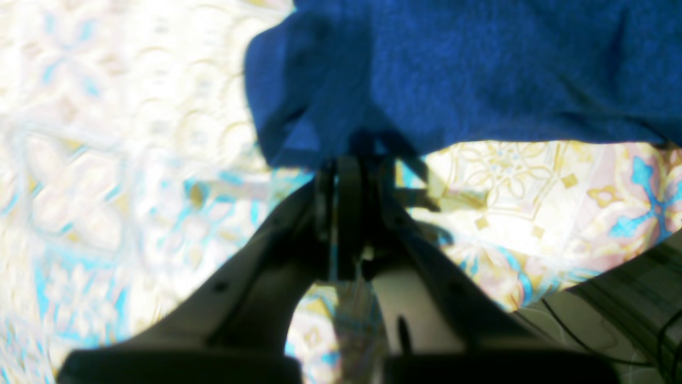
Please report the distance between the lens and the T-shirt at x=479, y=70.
From where the picture was taken, the T-shirt at x=479, y=70 is about 142 mm away.
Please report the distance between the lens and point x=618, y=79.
From where the picture was taken, point x=618, y=79 is about 137 mm away.
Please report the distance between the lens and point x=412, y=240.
From where the picture was taken, point x=412, y=240 is about 79 mm away.
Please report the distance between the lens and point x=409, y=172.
From where the picture was taken, point x=409, y=172 is about 167 mm away.
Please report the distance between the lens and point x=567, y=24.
From where the picture was taken, point x=567, y=24 is about 131 mm away.
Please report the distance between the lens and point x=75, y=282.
From where the picture was taken, point x=75, y=282 is about 208 mm away.
